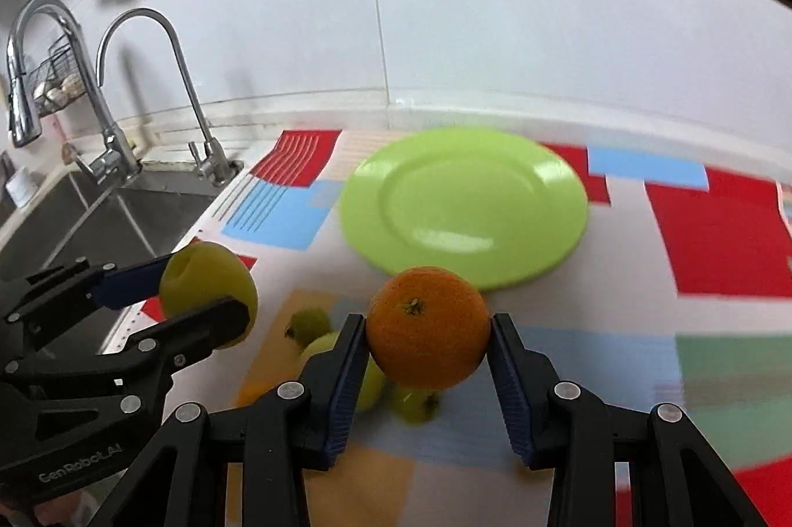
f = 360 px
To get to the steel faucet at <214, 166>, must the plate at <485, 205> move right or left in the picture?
left

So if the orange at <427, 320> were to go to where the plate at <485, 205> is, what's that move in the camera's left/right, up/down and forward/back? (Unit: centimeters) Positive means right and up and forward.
+5.2, +4.5, +21.9

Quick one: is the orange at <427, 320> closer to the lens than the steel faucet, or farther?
closer

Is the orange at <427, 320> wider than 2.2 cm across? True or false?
true

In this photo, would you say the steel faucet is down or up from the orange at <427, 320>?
up

